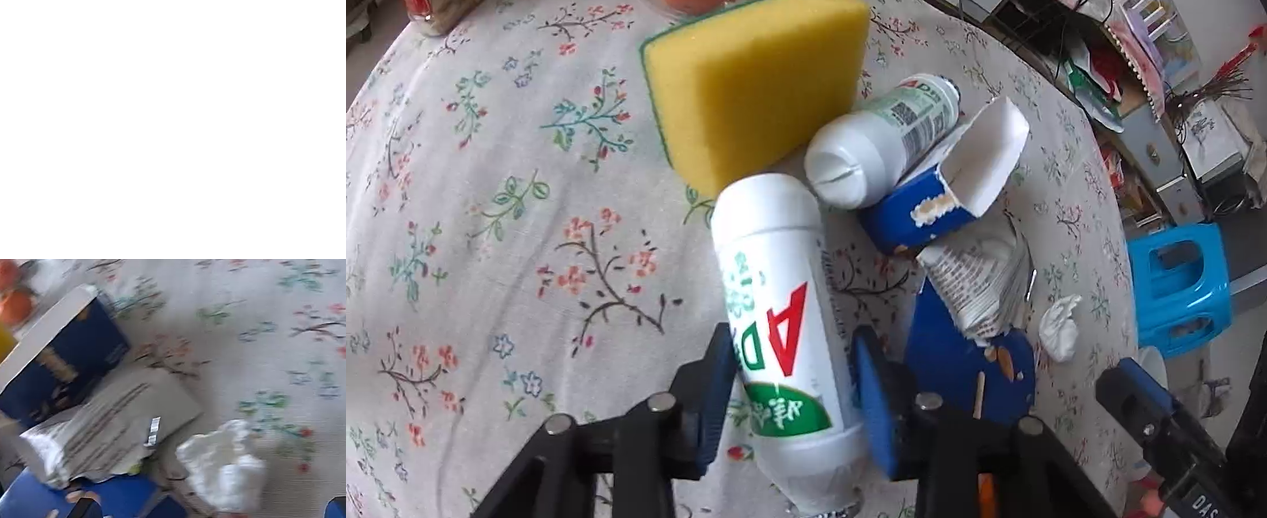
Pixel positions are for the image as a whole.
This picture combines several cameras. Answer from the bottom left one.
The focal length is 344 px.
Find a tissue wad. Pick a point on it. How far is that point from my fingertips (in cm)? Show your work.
Where the fingertips would meet: at (216, 507), depth ≈ 12.9 cm
Tissue wad: at (224, 466), depth ≈ 15.7 cm
Ahead = object depth − fingertip depth = 15.7 − 12.9 = 2.8 cm
Right of the fingertips ≈ 0.4 cm
Down from the fingertips ≈ -1.2 cm
Straight-line distance = √(ahead² + right² + down²) = √(2.8² + 0.4² + (-1.2)²) = 3.1 cm
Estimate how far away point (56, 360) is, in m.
0.186
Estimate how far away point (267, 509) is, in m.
0.160
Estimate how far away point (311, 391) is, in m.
0.183
